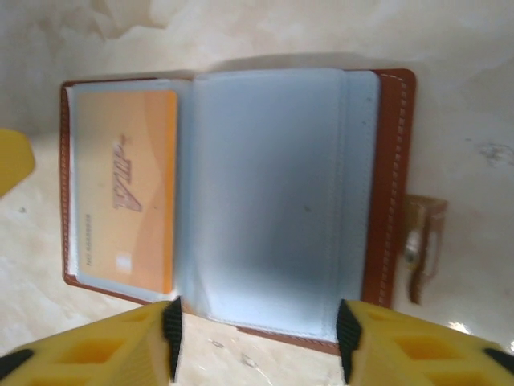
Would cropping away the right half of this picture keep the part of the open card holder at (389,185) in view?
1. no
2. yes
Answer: 1.
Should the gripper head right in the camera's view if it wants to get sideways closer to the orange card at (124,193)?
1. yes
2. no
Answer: 2.
